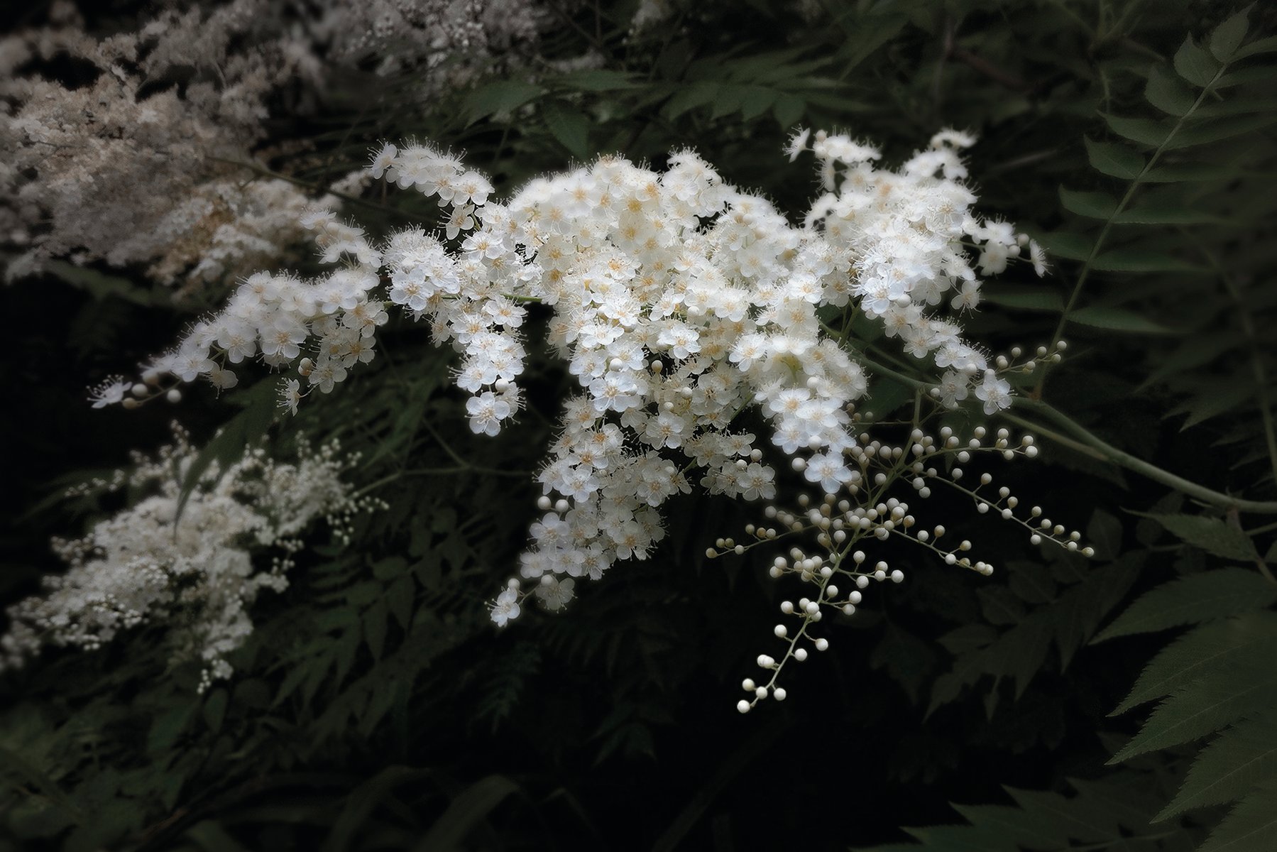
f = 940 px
What distance separates the green stem at (1115, 216) from the camera?
A. 6.0 cm B. 24.5 cm C. 12.1 cm D. 49.6 cm
B. 24.5 cm
How wide does the green stem at (1115, 216) measure?
0.2 cm
